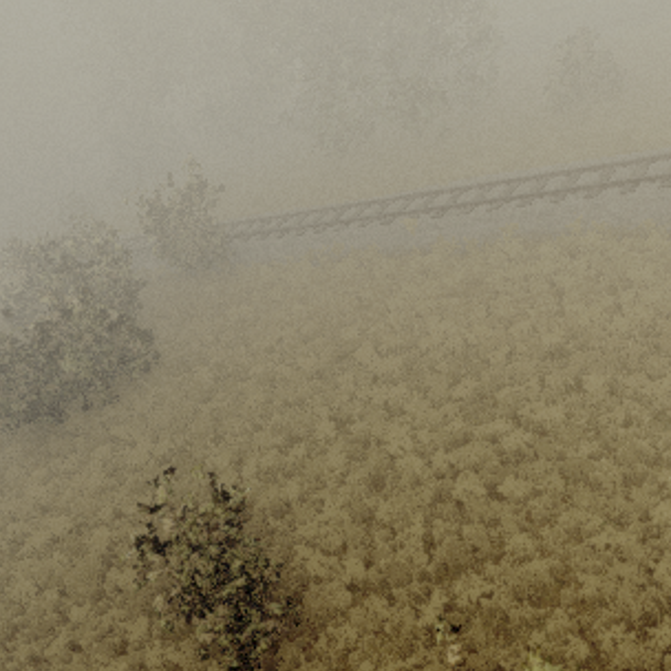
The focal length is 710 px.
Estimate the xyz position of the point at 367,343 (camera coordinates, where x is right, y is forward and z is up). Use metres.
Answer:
(0.85, 18.58, -0.27)

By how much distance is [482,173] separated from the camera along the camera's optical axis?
28057 millimetres

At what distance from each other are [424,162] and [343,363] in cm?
1468

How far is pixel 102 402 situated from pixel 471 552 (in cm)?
1363

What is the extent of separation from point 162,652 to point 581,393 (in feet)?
30.5

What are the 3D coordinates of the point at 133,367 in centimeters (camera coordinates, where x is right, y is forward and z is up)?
(-653, 2306, -113)

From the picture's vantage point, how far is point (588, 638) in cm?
946

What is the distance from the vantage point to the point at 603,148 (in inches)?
980

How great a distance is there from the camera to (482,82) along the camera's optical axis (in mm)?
34022

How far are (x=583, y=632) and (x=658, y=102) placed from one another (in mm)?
23463

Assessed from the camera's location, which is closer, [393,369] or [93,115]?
[393,369]

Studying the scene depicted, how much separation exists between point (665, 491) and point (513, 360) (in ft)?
17.6

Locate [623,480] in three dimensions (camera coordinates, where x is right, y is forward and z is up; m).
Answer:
(4.98, 11.89, -2.52)

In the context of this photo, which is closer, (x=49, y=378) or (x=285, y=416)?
(x=285, y=416)

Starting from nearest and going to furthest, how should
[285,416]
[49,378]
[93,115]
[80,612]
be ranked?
[80,612] → [285,416] → [49,378] → [93,115]

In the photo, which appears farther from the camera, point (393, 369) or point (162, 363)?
point (162, 363)

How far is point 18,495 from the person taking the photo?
19.1 m

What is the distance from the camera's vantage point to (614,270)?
17492mm

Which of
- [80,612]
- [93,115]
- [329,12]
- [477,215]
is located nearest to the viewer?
[80,612]

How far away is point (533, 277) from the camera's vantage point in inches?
739
